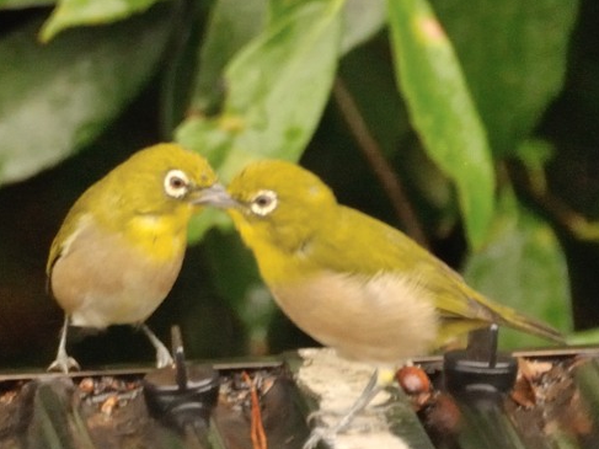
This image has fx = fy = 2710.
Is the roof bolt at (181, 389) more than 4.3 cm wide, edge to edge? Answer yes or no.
no
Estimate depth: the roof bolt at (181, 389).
Looks like 76.5 cm.
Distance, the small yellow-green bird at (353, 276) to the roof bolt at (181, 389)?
About 5.9 cm.
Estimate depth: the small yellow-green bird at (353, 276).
75.8 cm or so.
